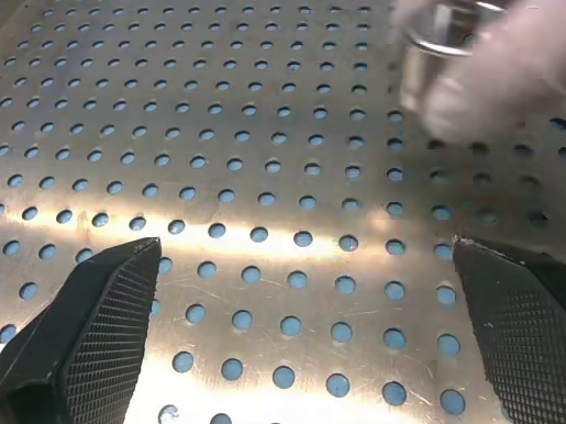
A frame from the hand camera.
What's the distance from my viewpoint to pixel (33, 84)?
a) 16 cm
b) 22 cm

b)

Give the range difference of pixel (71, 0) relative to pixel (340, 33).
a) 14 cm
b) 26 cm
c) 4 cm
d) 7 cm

c)

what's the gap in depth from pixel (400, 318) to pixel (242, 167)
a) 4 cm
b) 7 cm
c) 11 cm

a)

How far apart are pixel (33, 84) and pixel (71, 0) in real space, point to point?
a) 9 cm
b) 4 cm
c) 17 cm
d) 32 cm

a)

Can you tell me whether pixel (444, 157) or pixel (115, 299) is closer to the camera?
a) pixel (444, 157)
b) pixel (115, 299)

b)

